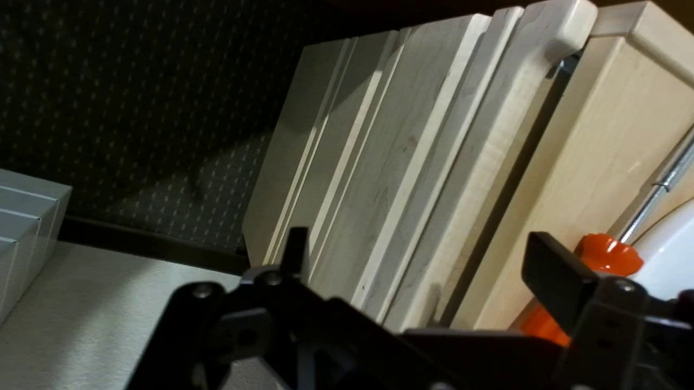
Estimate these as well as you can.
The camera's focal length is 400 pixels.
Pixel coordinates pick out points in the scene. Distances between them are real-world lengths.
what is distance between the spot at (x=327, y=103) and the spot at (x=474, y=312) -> about 40.1 cm
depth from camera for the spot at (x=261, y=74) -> about 88.1 cm
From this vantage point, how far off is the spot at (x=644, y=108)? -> about 21.8 cm
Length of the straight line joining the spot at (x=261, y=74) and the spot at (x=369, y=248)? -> about 66.5 cm
